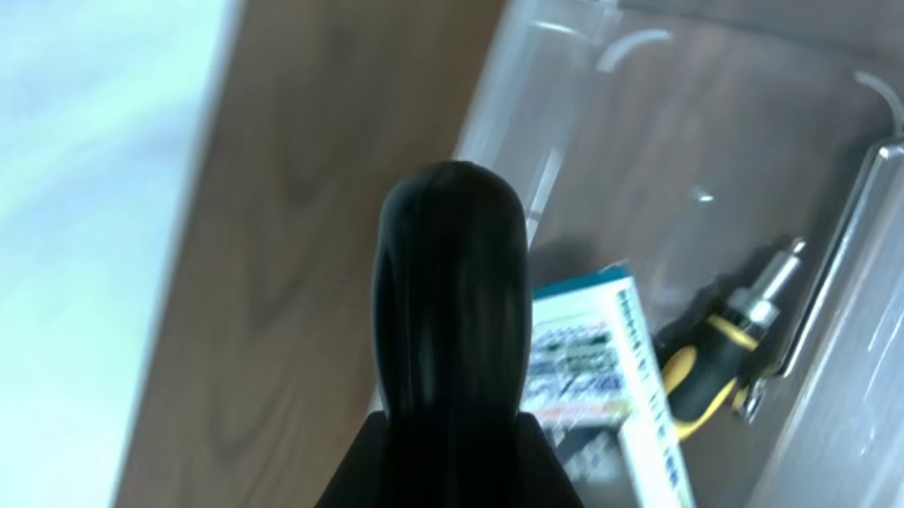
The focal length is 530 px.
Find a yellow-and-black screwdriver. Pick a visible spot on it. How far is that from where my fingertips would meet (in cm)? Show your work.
Where the fingertips would meet: pixel (456, 441), depth ≈ 9.5 cm
Yellow-and-black screwdriver: pixel (706, 365), depth ≈ 25.9 cm
Forward = object depth - fingertip depth = 25.9 - 9.5 = 16.4 cm
Right of the fingertips ≈ 12.1 cm
Down from the fingertips ≈ 2.1 cm
Straight-line distance = √(forward² + right² + down²) = √(16.4² + 12.1² + 2.1²) = 20.5 cm
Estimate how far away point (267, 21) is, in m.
0.410
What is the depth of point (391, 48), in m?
0.366
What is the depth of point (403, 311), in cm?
8.2
